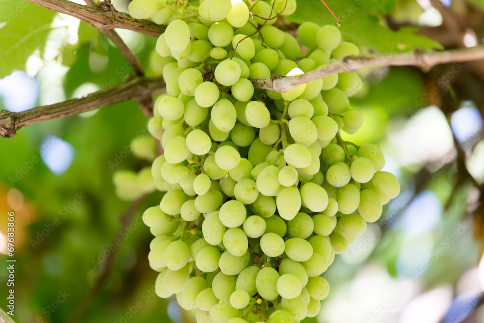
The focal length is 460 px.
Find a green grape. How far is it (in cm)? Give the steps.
Pixel: (288, 203)
Edges: (286, 219), (291, 186)
Size in the image = √((291 − 286)² + (219 − 186)²) = 33 px
Physical size ≈ 2.2 cm
Depth = focal length × physical size / size in the image = 460 × 2.2 / 33 = 30.7 cm
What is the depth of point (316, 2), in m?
0.41
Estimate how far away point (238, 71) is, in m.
0.31
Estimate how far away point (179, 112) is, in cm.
32.3
